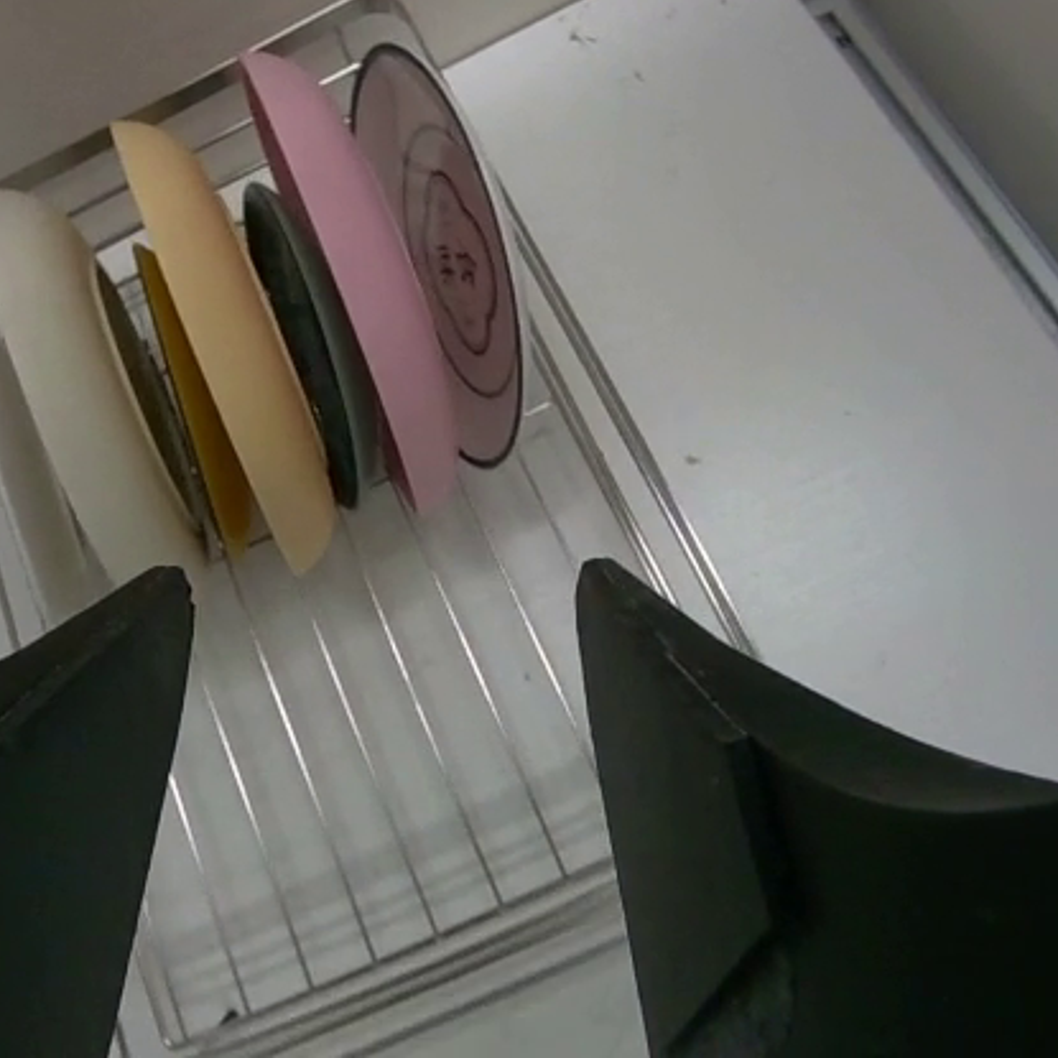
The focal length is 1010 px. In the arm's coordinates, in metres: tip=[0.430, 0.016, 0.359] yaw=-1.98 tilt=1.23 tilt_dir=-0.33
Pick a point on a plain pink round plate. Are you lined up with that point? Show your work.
Plain pink round plate: at (319, 166)
Going straight down, the gripper lands at: (575, 739)
Offset right in the picture ~ -0.052 m
Offset up in the picture ~ 0.163 m
Picture right, in the arm's axes = (cos(yaw), sin(yaw)) = (cos(-1.98), sin(-1.98)) = (-0.398, -0.917)
Picture up, in the arm's axes = (-sin(yaw), cos(yaw)) = (0.917, -0.398)
Move = offset right * picture right + offset up * picture up = -0.052 * (-0.398, -0.917) + 0.163 * (0.917, -0.398) = (0.170, -0.017) m
Target = tip + move = (0.430, 0.016) + (0.170, -0.017) = (0.600, -0.001) m
Distance to move = sqrt(0.170**2 + (-0.017)**2) = 0.171 m
Lined up (within 0.02 m)? 0.171 >= 0.02, so no
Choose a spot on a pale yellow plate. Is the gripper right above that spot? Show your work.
Pale yellow plate: at (251, 381)
Going straight down, the gripper lands at: (575, 739)
Offset right in the picture ~ -0.081 m
Offset up in the picture ~ 0.101 m
Picture right, in the arm's axes = (cos(yaw), sin(yaw)) = (cos(-1.98), sin(-1.98)) = (-0.398, -0.917)
Picture up, in the arm's axes = (-sin(yaw), cos(yaw)) = (0.917, -0.398)
Move = offset right * picture right + offset up * picture up = -0.081 * (-0.398, -0.917) + 0.101 * (0.917, -0.398) = (0.125, 0.034) m
Target = tip + move = (0.430, 0.016) + (0.125, 0.034) = (0.555, 0.050) m
Distance to move = sqrt(0.125**2 + 0.034**2) = 0.130 m
Lined up (within 0.02 m)? 0.130 >= 0.02, so no
